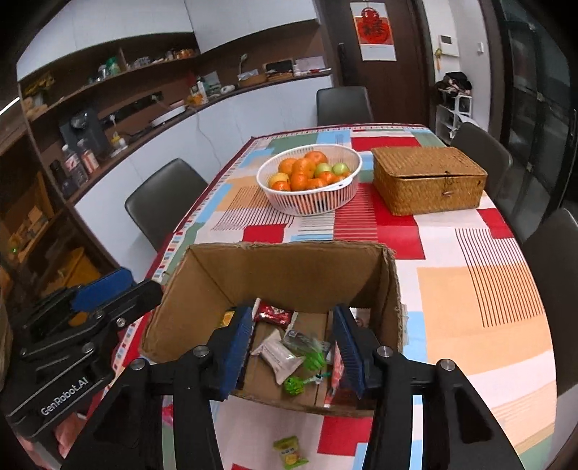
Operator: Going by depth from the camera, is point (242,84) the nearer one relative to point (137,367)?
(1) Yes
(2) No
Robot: (2) No
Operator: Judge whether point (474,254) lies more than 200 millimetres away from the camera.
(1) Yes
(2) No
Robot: (1) Yes
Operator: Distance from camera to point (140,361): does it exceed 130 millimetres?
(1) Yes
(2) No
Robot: (2) No
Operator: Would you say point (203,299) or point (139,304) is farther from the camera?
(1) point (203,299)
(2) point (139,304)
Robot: (1) point (203,299)
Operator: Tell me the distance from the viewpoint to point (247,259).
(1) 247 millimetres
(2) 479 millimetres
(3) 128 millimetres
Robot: (1) 247 millimetres
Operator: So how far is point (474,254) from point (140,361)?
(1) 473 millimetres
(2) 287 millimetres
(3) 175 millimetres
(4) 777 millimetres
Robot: (1) 473 millimetres
